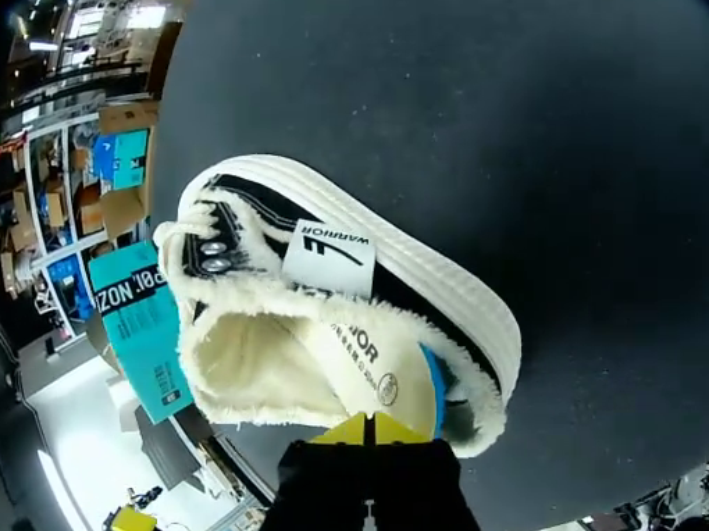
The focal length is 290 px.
Prompt: In this picture, how far from the camera is the spot at pixel (243, 470), in cm? Reply in plain English.
Response: Roughly 96.3 centimetres.

Prompt: Estimate the camera's range to the spot at pixel (330, 410). I need it in cm. Reply in plain English.
Response: Roughly 13.7 centimetres from the viewpoint.

Prompt: how far past the spot at pixel (580, 410) is the spot at pixel (132, 433), depth-wise
I need it in cm. Reply in plain English.
Response: Roughly 203.9 centimetres.

Prompt: In this picture, how far from the camera is the spot at pixel (490, 110), in cm? Reply in plain English.
Response: Roughly 10.3 centimetres.

Prompt: Need depth of the spot at pixel (583, 188) from the camera. I need it in cm. Reply in plain English.
Response: Close to 8.8 centimetres.

Prompt: The spot at pixel (510, 441) closer than 5 centimetres to the lens?
Response: no

